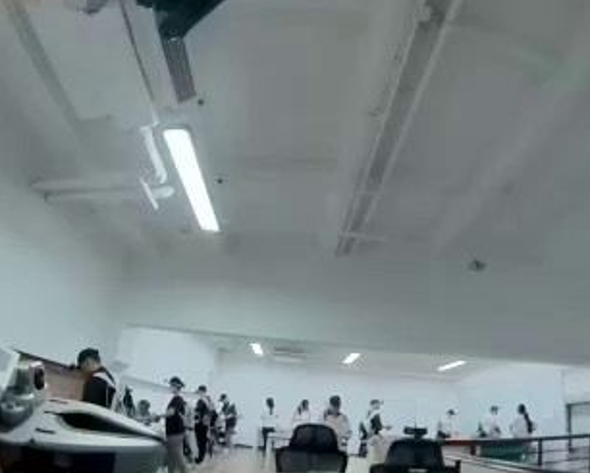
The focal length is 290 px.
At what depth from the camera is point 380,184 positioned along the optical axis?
2820mm

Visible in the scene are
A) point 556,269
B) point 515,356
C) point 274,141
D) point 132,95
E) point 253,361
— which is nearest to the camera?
point 132,95

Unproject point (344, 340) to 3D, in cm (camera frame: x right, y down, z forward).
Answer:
(61.0, 126.1, 336.1)

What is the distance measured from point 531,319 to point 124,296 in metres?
5.831

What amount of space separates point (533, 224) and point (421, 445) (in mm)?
3224

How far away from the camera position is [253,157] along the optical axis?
9.406 feet

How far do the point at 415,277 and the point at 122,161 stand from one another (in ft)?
12.156

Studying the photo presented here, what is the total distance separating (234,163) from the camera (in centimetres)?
293.0

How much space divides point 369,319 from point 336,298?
0.501 meters

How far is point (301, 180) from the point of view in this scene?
3.108m

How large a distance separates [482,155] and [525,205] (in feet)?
3.119

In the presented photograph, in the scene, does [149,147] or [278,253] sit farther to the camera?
[278,253]

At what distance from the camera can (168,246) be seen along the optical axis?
13.224 ft

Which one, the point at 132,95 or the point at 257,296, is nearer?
the point at 132,95

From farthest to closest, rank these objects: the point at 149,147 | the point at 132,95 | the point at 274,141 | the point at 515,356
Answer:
1. the point at 515,356
2. the point at 274,141
3. the point at 149,147
4. the point at 132,95

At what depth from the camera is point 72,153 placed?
2.677 m

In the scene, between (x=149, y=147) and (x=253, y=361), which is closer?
(x=149, y=147)

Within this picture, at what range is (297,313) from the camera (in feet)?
11.620

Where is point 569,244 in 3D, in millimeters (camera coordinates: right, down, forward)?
(3789, -160, 3180)

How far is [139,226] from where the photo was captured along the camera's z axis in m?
3.500

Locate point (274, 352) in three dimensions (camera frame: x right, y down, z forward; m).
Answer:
(-0.397, 2.132, 5.093)

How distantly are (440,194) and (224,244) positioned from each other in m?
2.781

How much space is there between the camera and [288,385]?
4.843 meters
